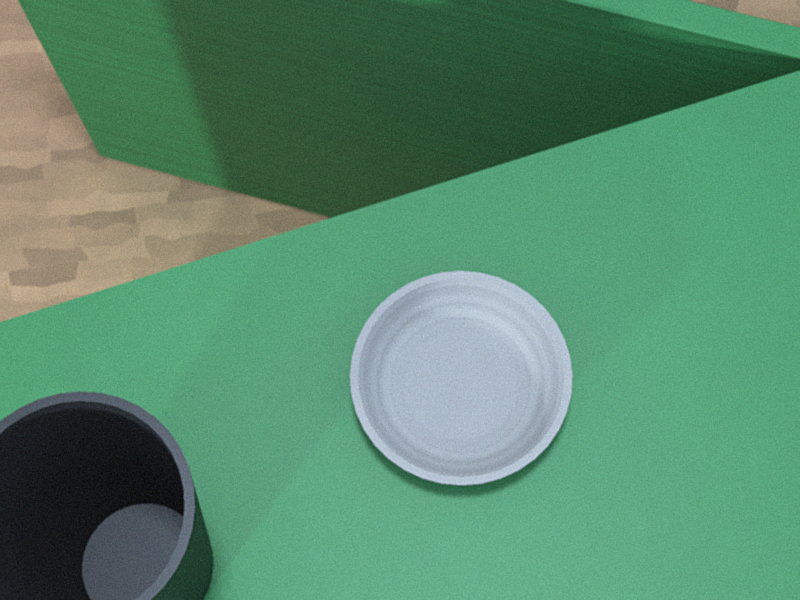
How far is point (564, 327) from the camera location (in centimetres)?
55.8

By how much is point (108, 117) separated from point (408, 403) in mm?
408

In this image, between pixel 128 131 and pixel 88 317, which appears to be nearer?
pixel 88 317

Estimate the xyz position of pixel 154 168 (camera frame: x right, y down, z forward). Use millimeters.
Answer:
(-159, -85, 940)

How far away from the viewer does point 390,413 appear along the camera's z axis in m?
0.542

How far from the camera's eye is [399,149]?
0.798m

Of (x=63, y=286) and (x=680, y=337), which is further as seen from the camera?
(x=63, y=286)

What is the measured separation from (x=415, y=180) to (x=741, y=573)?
367 mm

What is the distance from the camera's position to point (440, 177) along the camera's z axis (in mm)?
817

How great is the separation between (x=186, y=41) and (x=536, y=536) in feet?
1.140

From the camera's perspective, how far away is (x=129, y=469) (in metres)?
0.498

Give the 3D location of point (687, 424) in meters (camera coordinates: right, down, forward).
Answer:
(0.108, 0.047, 0.545)

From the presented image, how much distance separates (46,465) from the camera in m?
0.471

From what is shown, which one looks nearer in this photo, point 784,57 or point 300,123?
point 784,57

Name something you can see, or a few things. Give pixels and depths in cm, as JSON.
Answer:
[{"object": "bowl", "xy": [461, 378], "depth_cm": 54.8}]

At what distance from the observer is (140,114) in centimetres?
86.0

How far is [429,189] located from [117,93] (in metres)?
0.324

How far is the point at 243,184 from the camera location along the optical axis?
920mm
